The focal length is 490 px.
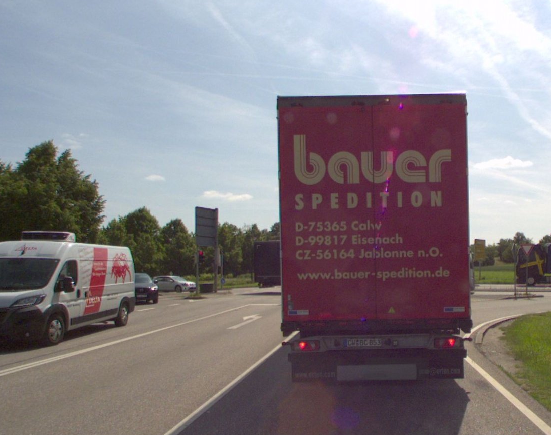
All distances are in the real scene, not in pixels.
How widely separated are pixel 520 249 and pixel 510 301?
5439 mm

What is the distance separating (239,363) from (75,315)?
589cm

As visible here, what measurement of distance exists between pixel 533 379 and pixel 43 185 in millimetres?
31900

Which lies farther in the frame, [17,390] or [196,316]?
[196,316]

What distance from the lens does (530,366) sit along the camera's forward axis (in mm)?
7101

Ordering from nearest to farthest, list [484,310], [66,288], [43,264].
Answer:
[66,288]
[43,264]
[484,310]

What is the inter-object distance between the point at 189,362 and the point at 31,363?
277cm

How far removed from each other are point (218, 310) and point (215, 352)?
11736mm

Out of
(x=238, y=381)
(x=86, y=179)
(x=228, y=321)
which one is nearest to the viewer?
(x=238, y=381)

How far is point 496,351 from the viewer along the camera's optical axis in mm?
8788

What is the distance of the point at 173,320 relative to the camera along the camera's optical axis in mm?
17329

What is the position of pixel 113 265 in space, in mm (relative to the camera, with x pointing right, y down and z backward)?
(-4505, 1470, -15224)

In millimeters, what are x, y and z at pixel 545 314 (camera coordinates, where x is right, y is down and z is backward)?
(9632, 3369, -15617)

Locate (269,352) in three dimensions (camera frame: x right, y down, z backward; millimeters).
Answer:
(-56, 2647, -9626)

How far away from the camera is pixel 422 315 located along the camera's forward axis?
6.22 m

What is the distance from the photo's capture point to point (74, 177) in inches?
1355

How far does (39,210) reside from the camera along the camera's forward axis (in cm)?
3155

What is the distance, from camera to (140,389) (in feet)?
22.5

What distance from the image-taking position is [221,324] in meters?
15.1

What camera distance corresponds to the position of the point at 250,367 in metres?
8.06

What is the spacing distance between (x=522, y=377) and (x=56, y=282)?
10.5 metres

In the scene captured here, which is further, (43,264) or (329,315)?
(43,264)

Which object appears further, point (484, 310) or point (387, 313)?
point (484, 310)
